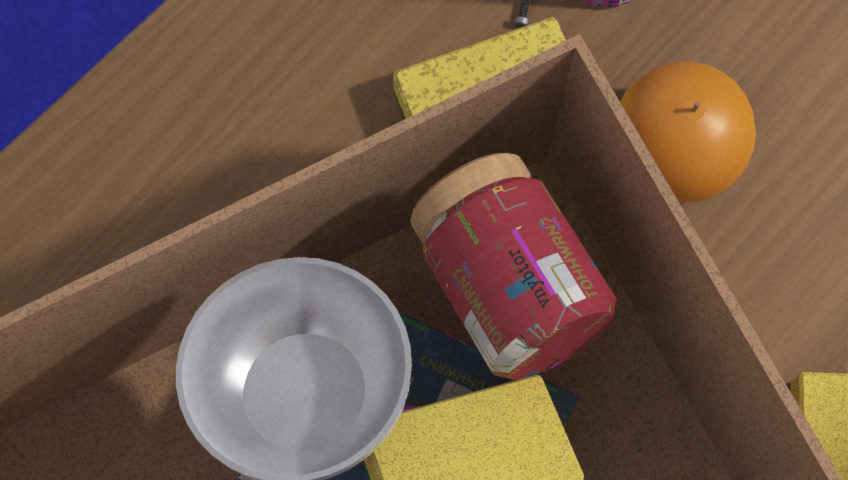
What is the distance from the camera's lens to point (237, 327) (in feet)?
2.665

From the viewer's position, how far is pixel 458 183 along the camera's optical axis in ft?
2.632

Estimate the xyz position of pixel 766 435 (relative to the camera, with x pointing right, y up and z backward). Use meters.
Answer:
(0.167, -0.096, -0.803)

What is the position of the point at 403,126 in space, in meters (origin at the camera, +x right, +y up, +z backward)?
(-0.010, 0.054, -0.786)

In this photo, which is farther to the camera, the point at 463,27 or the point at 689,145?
the point at 463,27

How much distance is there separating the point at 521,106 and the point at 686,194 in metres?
0.124

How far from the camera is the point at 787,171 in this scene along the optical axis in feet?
3.148

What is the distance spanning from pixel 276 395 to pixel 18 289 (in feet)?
0.688

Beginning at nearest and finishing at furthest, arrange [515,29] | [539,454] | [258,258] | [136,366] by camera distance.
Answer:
1. [539,454]
2. [258,258]
3. [136,366]
4. [515,29]

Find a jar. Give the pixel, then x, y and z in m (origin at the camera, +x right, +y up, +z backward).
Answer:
(512, 266), at (0.042, -0.013, -0.781)

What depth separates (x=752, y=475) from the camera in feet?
2.833

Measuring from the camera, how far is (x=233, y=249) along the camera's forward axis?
82.2 centimetres

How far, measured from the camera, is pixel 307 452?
79.5 cm

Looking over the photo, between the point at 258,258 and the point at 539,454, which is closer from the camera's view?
the point at 539,454

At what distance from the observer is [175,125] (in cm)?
96.5

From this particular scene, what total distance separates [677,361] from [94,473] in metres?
0.327

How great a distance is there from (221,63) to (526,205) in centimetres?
26.2

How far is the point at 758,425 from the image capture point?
2.650ft
